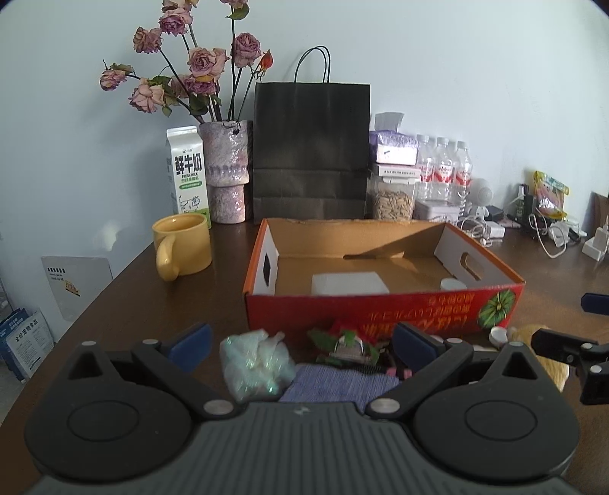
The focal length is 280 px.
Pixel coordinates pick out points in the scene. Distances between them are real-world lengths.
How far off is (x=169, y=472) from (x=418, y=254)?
51.9 cm

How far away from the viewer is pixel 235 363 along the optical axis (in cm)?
20.3

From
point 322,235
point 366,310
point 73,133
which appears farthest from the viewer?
point 73,133

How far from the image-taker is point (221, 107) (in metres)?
0.604

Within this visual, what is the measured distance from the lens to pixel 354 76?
1.980 ft

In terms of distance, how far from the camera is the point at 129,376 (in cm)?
8.0

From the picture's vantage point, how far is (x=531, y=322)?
11.95 inches

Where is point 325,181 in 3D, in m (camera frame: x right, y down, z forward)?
(0.050, -0.162, 0.614)

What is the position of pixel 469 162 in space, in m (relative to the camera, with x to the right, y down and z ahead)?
(0.450, -0.250, 0.645)

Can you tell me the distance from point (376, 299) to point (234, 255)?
0.313 meters

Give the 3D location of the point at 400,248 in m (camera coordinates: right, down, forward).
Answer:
(0.176, -0.012, 0.488)

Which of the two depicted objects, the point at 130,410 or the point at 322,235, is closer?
the point at 130,410

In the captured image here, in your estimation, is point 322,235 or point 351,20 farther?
point 351,20

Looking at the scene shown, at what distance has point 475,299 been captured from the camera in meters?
0.267

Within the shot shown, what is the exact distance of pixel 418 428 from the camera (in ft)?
0.161

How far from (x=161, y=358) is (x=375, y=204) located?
610 millimetres

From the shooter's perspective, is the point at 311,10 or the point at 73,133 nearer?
the point at 311,10

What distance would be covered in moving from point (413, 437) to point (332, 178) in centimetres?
60.1

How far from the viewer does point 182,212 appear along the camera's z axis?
57.2 cm

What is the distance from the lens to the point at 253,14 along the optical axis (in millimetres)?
526

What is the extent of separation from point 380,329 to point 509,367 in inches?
8.16

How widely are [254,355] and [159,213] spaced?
2.301 ft

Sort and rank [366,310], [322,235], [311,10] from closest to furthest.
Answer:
[366,310] → [322,235] → [311,10]
